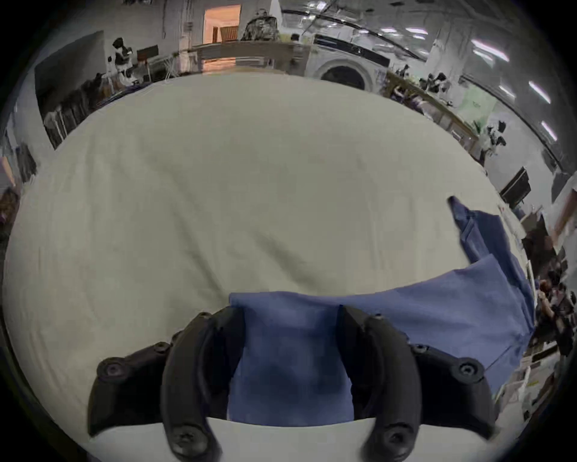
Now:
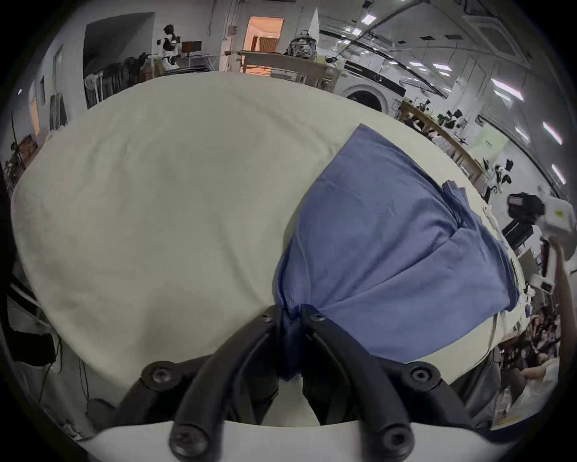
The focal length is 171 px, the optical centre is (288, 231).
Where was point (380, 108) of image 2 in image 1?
[363, 85]
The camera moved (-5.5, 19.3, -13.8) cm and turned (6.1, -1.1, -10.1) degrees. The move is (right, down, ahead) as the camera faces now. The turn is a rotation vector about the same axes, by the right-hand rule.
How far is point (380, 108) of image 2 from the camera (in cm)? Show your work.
Match in image 1: (363, 85)
Lens distortion: too large to triangulate
Depth ≈ 112.8 cm
